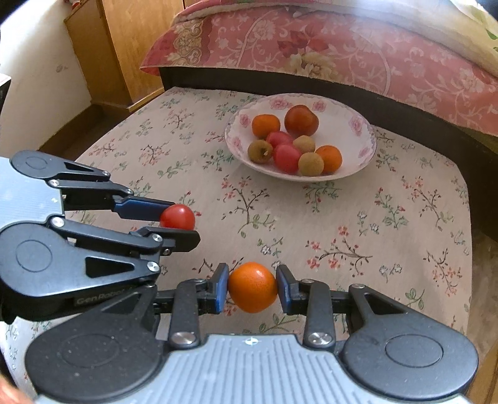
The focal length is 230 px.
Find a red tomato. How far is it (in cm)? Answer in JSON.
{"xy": [177, 216], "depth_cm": 17.2}
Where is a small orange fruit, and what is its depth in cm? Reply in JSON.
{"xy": [263, 124], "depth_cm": 26.7}
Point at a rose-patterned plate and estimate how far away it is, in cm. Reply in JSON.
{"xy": [343, 128], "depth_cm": 28.0}
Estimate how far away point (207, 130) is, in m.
0.33
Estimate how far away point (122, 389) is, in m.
0.03
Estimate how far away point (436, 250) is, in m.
0.18
